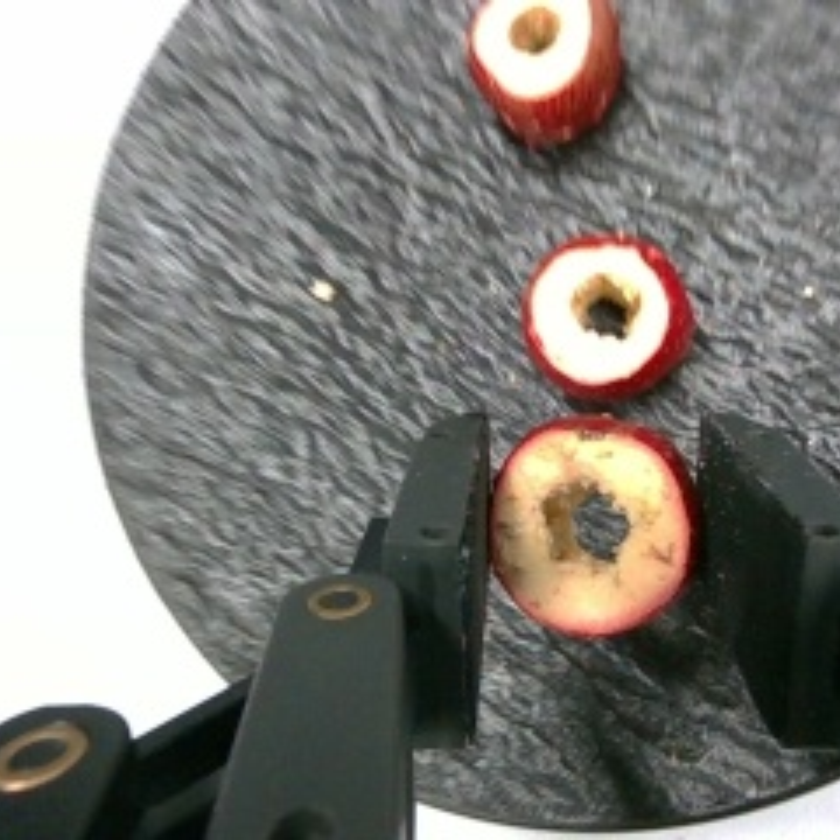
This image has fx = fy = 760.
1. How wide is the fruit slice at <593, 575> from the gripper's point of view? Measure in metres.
0.022 m.
